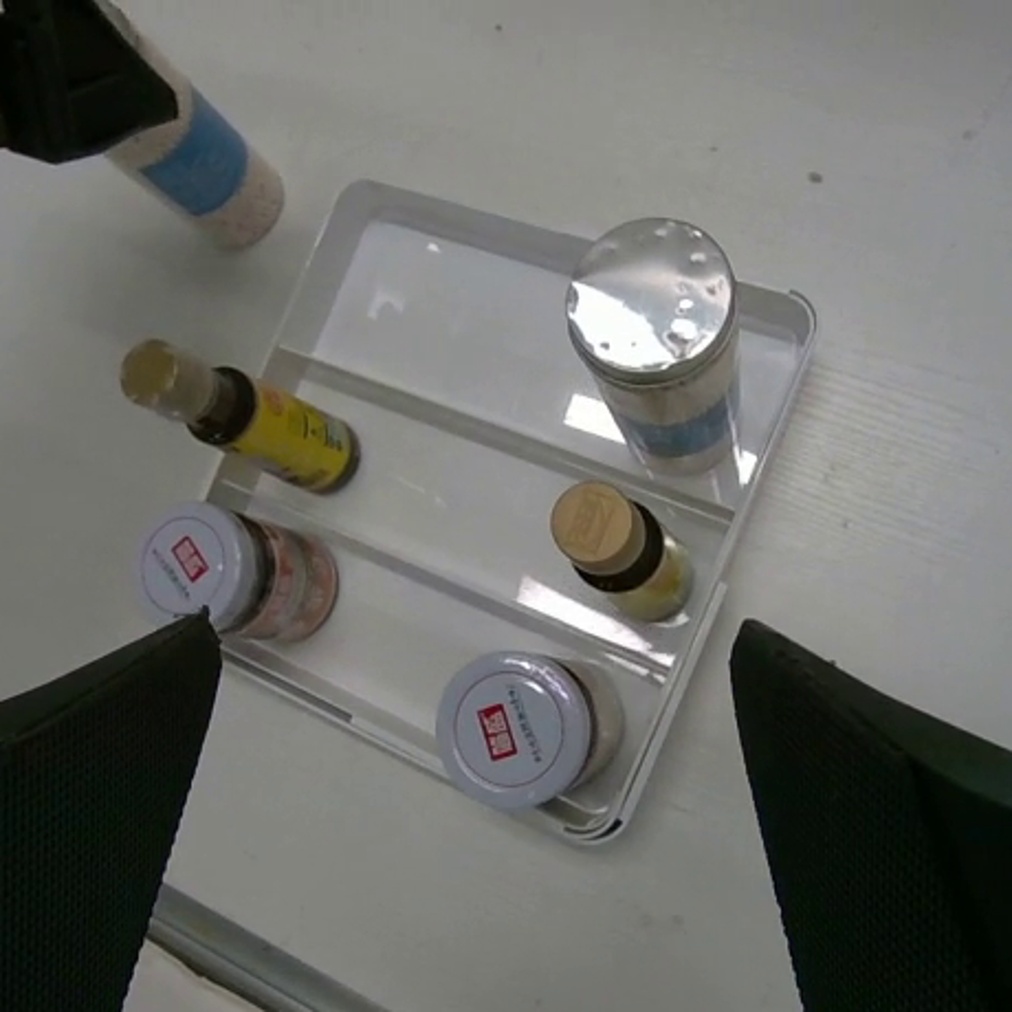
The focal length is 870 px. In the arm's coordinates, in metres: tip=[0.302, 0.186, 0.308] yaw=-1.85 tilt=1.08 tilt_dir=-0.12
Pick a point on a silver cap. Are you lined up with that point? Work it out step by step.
Silver cap: pixel (652, 287)
Where the gripper would land if lowered vertically: (658, 671)
Error right in the image ≈ 0.018 m
Error up in the image ≈ 0.126 m
Image right, in the arm's axes = (cos(yaw), sin(yaw)) = (cos(-1.85), sin(-1.85)) = (-0.276, -0.961)
Image up, in the arm's axes = (-sin(yaw), cos(yaw)) = (0.961, -0.276)
Move = error right × image right + error up × image up = 0.018 × (-0.276, -0.961) + 0.126 × (0.961, -0.276) = (0.116, -0.052) m
New position = tip + move = (0.302, 0.186) + (0.116, -0.052) = (0.418, 0.134) m
Length of the move = √(0.116² + (-0.052)²) = 0.127 m
Lined up (within 0.02 m)? 0.127 ≥ 0.02, so no
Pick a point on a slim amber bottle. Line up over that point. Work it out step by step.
Slim amber bottle: pixel (240, 416)
Where the gripper would land if lowered vertically: (658, 671)
Error right in the image ≈ -0.169 m
Error up in the image ≈ 0.108 m
Image right, in the arm's axes = (cos(yaw), sin(yaw)) = (cos(-1.85), sin(-1.85)) = (-0.276, -0.961)
Image up, in the arm's axes = (-sin(yaw), cos(yaw)) = (0.961, -0.276)
Move = error right × image right + error up × image up = -0.169 × (-0.276, -0.961) + 0.108 × (0.961, -0.276) = (0.150, 0.133) m
New position = tip + move = (0.302, 0.186) + (0.150, 0.133) = (0.452, 0.319) m
Length of the move = √(0.150² + 0.133²) = 0.200 m
Lined up already (within 0.02 m)? 0.200 ≥ 0.02, so no
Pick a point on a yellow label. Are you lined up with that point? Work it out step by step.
Yellow label: pixel (300, 441)
Where the gripper would land if lowered vertically: (658, 671)
Error right in the image ≈ -0.166 m
Error up in the image ≈ 0.111 m
Image right, in the arm's axes = (cos(yaw), sin(yaw)) = (cos(-1.85), sin(-1.85)) = (-0.276, -0.961)
Image up, in the arm's axes = (-sin(yaw), cos(yaw)) = (0.961, -0.276)
Move = error right × image right + error up × image up = -0.166 × (-0.276, -0.961) + 0.111 × (0.961, -0.276) = (0.152, 0.129) m
New position = tip + move = (0.302, 0.186) + (0.152, 0.129) = (0.454, 0.315) m
Length of the move = √(0.152² + 0.129²) = 0.199 m
Lined up (within 0.02 m)? 0.199 ≥ 0.02, so no
